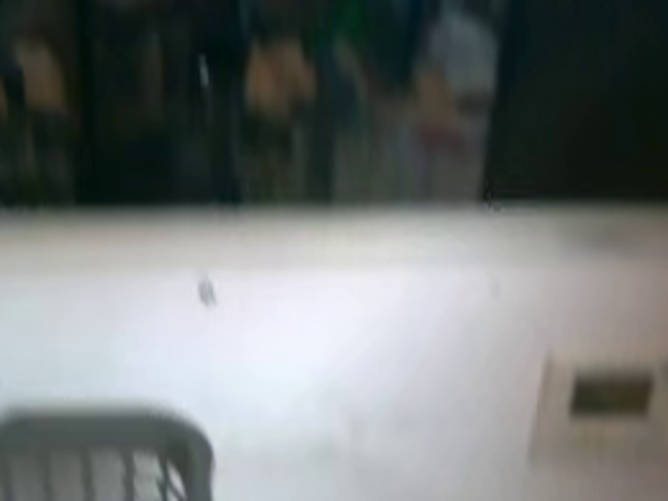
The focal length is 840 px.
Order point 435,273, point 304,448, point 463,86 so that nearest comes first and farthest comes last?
point 463,86 → point 435,273 → point 304,448

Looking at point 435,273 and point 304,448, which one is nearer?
point 435,273

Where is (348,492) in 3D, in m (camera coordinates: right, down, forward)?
(0.014, 0.263, 0.910)

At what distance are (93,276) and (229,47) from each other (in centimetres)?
24.8

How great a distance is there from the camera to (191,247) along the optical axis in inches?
30.09

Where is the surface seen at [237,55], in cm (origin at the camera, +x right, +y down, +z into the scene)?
(-8.2, -16.2, 69.9)

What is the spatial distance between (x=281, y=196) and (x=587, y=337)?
0.33 meters

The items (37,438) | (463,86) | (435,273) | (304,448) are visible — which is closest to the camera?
(37,438)

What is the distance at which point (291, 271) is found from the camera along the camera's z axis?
0.79m

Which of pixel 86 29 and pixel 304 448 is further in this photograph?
pixel 304 448

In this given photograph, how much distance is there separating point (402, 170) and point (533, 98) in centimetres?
12.2

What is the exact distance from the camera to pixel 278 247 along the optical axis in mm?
774

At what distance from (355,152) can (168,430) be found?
0.950ft

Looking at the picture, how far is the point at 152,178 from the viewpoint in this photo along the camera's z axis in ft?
2.41

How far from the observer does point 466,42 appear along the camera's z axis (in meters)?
0.72

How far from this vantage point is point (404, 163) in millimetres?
756

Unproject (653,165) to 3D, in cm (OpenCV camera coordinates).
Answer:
(27.5, -7.3, 78.3)

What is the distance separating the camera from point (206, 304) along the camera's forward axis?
790 millimetres

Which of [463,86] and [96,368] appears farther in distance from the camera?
[96,368]

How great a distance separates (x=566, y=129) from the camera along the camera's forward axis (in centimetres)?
76.0

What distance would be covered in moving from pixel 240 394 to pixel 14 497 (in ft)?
0.80

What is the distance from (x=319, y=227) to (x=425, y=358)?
17.9 cm

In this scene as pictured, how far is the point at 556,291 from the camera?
2.714 ft
